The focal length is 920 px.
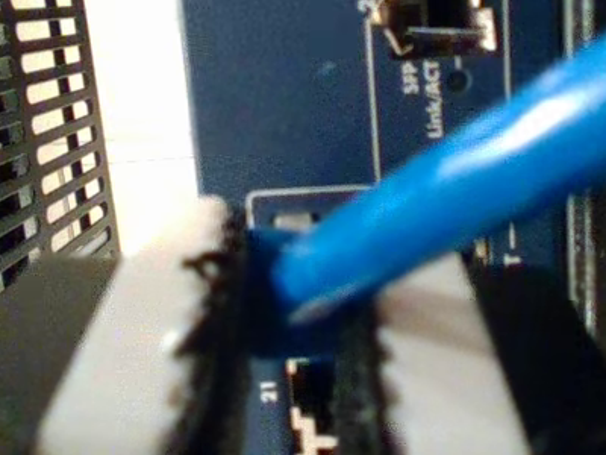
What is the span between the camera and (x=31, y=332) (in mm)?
80

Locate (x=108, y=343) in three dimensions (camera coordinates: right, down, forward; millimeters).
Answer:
(-16, 10, 78)

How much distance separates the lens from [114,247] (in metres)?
0.56

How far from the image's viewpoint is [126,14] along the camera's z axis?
29.48 inches

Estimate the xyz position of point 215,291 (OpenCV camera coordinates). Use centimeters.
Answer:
(-0.8, 0.6, 8.6)

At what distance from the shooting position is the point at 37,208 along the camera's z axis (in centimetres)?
44.4

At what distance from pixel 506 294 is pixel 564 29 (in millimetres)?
39

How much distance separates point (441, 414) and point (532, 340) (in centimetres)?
1.4

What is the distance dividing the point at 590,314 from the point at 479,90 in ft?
0.10

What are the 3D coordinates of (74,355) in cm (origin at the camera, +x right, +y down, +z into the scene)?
(-1.9, 1.0, 7.6)

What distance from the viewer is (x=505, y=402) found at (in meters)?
0.07

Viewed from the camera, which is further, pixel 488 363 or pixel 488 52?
pixel 488 52

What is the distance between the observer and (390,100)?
0.368 ft

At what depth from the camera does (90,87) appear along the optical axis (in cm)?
53.5

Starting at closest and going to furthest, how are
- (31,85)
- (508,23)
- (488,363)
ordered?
(488,363) → (508,23) → (31,85)

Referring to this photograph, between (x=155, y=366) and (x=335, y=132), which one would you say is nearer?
(x=155, y=366)

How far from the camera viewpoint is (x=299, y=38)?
111 mm

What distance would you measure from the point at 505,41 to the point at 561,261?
1.11 inches

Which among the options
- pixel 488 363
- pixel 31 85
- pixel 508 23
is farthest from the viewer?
pixel 31 85

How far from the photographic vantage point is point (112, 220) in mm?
558

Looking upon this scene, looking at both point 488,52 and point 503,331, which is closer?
point 503,331

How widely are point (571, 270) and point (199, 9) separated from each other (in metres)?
0.06

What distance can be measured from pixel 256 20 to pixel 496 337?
5.2 cm
